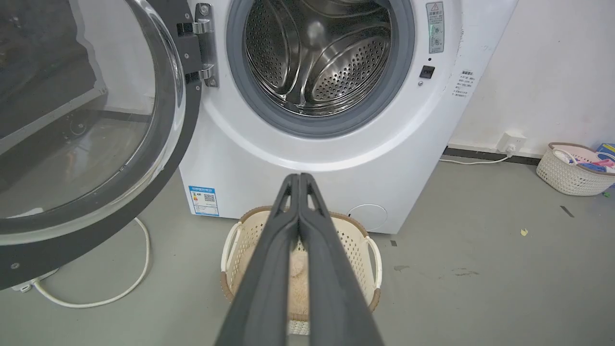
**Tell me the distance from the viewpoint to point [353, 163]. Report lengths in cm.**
I'd say 54.7 cm.

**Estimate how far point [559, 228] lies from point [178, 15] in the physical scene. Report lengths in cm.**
Approximately 130.9 cm.

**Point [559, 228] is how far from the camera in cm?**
Looks like 81.6 cm.

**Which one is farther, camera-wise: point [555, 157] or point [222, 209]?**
It would be point [555, 157].

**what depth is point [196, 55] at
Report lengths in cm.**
About 39.0 cm.

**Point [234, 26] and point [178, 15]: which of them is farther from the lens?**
Point [234, 26] is more distant.

